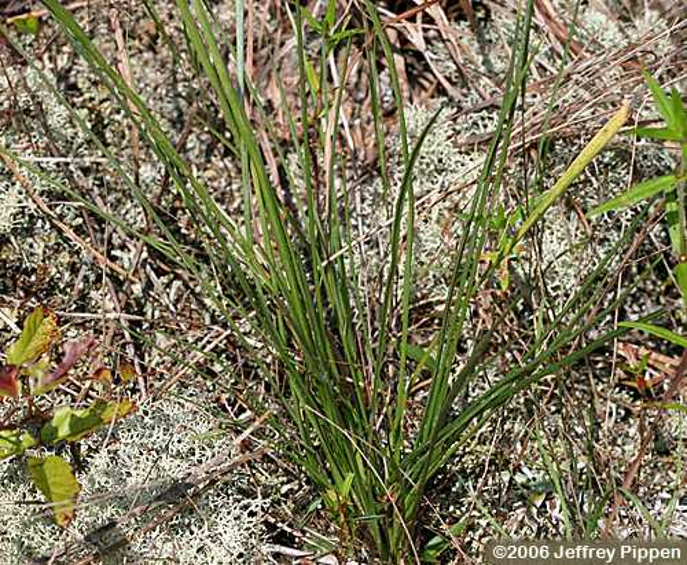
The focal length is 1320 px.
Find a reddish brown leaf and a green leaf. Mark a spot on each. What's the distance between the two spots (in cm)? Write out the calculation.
Reddish brown leaf: pixel (65, 364), depth ≈ 59.4 cm
Green leaf: pixel (83, 419), depth ≈ 61.9 cm
Offset in the image plane ≈ 2.7 cm
Depth offset = 61.9 - 59.4 = 2.5 cm
Straight-line distance = √(offset in the image plane² + depth offset²) = √(2.7² + 2.5²) = 3.7 cm
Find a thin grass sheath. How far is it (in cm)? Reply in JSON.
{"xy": [569, 176], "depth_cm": 52.0}
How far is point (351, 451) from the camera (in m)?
0.596
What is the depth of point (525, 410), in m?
0.670
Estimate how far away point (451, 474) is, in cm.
66.5
